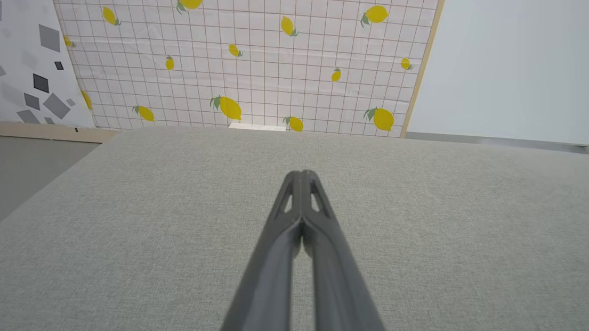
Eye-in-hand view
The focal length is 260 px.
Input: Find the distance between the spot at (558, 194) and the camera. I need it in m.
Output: 0.372 m
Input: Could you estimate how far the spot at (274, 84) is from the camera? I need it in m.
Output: 0.933 m
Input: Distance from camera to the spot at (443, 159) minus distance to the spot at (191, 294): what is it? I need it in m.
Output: 0.218 m
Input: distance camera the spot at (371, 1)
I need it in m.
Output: 0.788 m
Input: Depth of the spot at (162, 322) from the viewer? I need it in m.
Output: 0.205 m
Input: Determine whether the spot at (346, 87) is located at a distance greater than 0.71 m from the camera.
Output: yes
